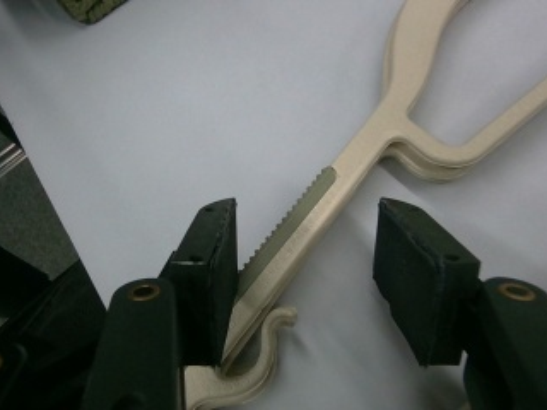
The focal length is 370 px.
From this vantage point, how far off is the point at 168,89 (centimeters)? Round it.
17
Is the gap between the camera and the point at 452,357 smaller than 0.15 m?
Yes.
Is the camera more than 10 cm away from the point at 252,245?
Yes.
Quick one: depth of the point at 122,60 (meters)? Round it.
0.19
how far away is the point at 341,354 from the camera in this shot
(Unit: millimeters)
108
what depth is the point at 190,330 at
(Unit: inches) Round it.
3
